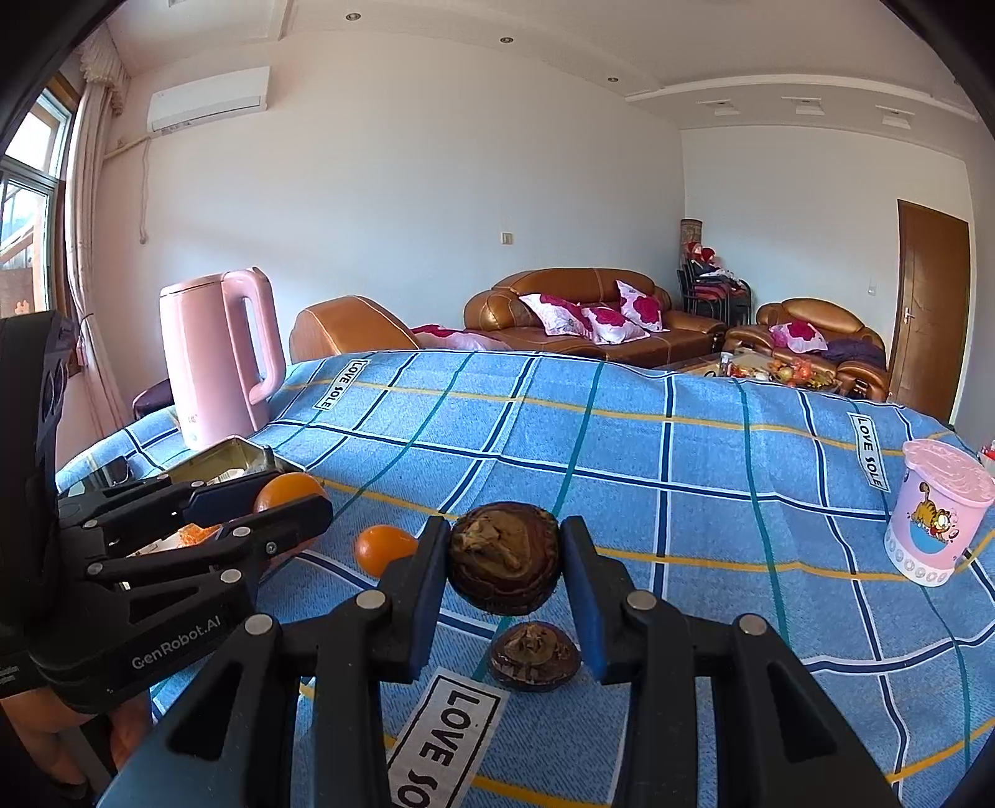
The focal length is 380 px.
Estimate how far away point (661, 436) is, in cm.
32.2
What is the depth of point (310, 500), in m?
0.143
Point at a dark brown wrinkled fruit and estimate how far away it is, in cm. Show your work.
Position in the image: (505, 545)
Edge pixels: (449, 557), (559, 560)
Size in the image = √((559 − 449)² + (560 − 557)²) = 110 px
Actual size ≈ 3.2 cm
Depth = focal length × actual size ÷ size in the image = 380 × 3.2 ÷ 110 = 11.1 cm
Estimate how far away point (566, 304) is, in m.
2.351
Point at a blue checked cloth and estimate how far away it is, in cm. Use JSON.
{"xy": [734, 500], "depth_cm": 25.5}
